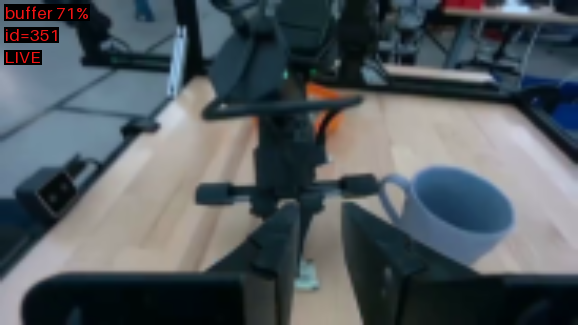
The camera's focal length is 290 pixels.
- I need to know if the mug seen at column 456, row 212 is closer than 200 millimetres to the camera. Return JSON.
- {"value": false}
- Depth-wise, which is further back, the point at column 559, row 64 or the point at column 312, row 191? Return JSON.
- {"value": "point at column 559, row 64"}
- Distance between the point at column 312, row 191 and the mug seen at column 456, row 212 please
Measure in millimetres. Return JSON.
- {"value_mm": 151}
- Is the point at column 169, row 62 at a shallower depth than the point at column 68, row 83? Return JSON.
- {"value": true}
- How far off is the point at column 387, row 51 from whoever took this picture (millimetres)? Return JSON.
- {"value_mm": 2050}
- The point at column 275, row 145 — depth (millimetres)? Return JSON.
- {"value_mm": 255}
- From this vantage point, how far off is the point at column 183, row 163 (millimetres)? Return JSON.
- {"value_mm": 430}
